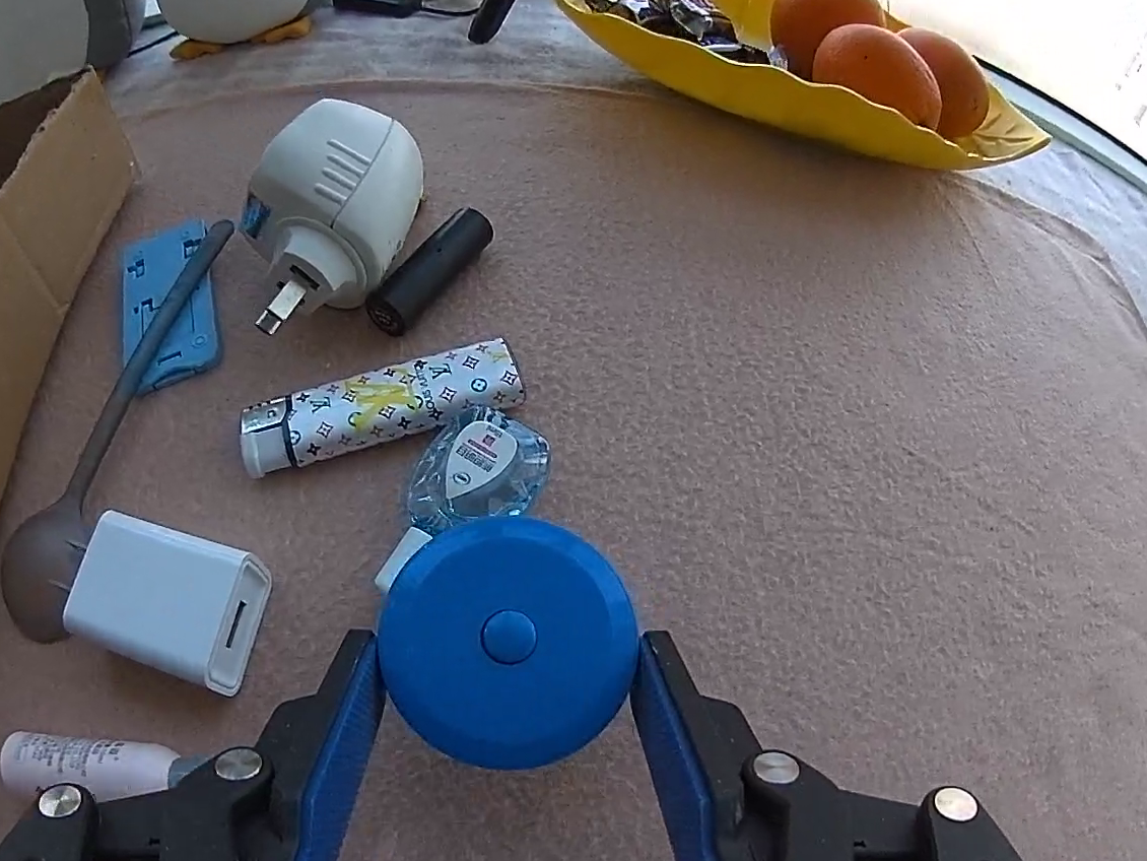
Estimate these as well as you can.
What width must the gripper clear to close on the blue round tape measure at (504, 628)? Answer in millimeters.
47 millimeters, roughly.

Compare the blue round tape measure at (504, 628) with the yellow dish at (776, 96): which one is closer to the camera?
The nearer one is the blue round tape measure.

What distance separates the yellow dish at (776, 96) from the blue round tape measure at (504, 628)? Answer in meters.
It comes to 0.244 meters.

